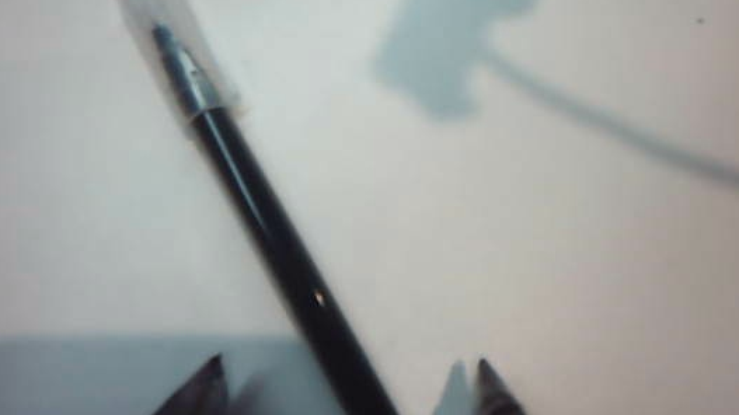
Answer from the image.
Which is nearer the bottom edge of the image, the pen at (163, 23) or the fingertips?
the fingertips
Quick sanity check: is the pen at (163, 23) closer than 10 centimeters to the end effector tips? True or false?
true
